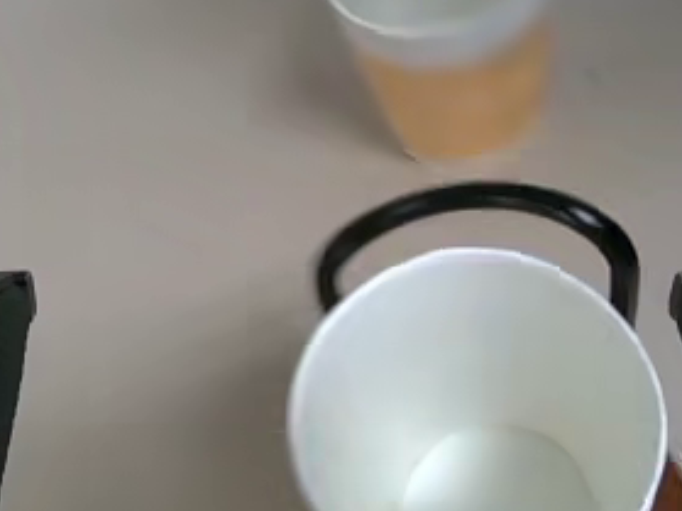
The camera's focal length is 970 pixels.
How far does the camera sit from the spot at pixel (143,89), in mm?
405 millimetres.
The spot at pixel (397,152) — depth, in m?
The camera is 0.365 metres from the spot at pixel (397,152).
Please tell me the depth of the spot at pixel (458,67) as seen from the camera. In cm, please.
Looks like 30.1 centimetres.
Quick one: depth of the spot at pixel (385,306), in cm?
Estimated at 22.2 centimetres.
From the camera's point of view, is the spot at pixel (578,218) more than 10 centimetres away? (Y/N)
Y
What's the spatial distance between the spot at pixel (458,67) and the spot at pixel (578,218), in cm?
Just about 11.1 centimetres.
